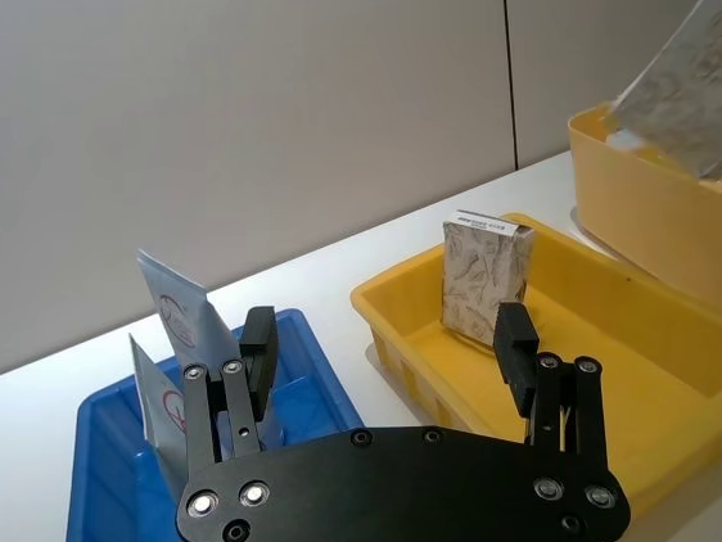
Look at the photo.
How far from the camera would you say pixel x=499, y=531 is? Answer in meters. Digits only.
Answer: 0.103
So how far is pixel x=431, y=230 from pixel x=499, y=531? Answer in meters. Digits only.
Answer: 0.532
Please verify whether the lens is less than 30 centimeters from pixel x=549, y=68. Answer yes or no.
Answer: no
